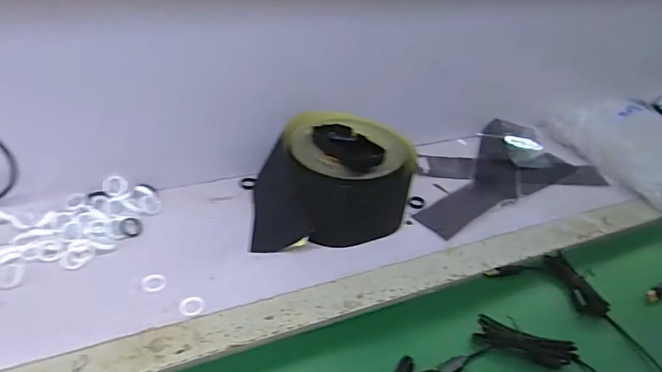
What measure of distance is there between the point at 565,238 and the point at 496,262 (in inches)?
5.88

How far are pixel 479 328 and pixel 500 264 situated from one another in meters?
0.128

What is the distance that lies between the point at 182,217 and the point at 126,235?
2.83 inches

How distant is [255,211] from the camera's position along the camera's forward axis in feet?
2.194

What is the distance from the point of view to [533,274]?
644mm

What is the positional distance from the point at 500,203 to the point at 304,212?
0.321 m

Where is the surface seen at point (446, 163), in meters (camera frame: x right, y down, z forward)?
(0.196, -0.038, 0.825)

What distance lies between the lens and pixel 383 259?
2.086 feet

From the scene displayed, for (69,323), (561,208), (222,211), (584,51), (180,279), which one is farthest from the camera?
(584,51)

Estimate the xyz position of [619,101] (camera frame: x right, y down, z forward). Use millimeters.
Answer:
(575, -169, 967)

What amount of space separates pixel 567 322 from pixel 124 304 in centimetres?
51.5

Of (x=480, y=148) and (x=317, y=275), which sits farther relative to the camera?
(x=480, y=148)

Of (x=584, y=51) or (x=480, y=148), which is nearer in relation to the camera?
(x=480, y=148)

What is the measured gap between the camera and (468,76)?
1.257 metres

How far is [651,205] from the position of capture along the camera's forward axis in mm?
853

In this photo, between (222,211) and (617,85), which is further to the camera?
(617,85)

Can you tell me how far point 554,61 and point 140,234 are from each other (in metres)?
0.924

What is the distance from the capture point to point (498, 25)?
1.182m

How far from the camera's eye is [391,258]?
2.086ft

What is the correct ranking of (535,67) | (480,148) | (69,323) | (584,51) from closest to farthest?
(69,323)
(480,148)
(584,51)
(535,67)

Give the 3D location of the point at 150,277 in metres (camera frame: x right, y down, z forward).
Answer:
(-0.205, 0.104, 0.551)

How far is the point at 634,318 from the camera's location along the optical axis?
904mm

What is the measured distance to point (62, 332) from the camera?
0.494m
